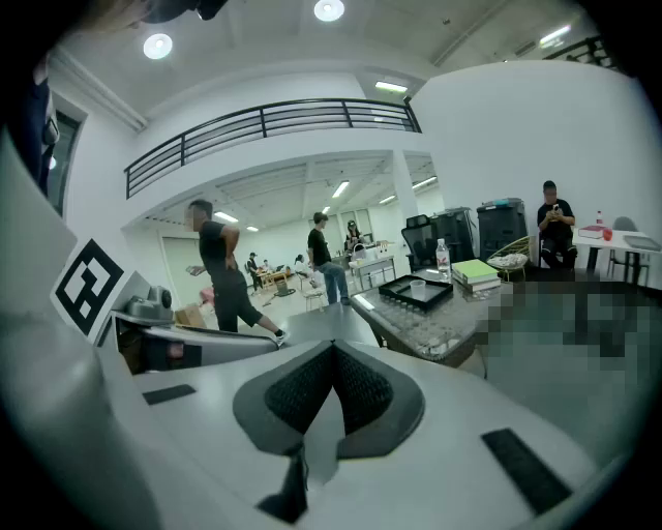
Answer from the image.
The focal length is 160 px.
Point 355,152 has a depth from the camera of 2.30 meters.
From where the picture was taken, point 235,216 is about 3.91 meters away.
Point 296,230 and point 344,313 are 3.97 meters apart.
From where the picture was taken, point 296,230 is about 5.30 meters away.
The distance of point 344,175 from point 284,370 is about 4.37 meters.
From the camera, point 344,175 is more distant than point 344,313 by 1.63 meters.
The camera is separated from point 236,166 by 1.92 meters.
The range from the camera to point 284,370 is 0.07 meters.
